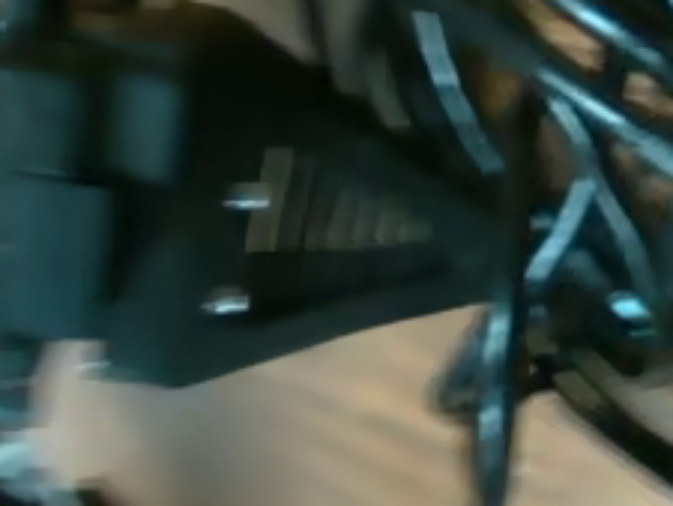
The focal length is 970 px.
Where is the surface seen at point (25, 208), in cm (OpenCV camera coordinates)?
(-4.7, -0.7, 14.6)

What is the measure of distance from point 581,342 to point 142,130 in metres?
0.099

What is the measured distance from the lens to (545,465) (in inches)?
9.30

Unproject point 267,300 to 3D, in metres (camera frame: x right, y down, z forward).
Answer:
(-0.012, 0.009, 0.177)

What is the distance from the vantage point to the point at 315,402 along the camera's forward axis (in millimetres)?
322

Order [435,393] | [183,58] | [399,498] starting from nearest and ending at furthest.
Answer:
[183,58]
[435,393]
[399,498]

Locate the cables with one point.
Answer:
(668, 211)

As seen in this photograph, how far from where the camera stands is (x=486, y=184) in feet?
0.645

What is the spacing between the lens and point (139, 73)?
14.6 cm

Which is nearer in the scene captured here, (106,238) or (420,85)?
(106,238)

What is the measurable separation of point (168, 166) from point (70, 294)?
2.5cm

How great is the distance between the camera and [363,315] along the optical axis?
19.0cm

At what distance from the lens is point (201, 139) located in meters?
0.154

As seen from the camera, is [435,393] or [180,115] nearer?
[180,115]

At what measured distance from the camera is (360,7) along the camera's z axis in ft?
0.782

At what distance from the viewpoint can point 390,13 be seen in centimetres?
21.9

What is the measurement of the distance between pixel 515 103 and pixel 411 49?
0.028 m

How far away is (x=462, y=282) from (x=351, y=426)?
12.1 centimetres
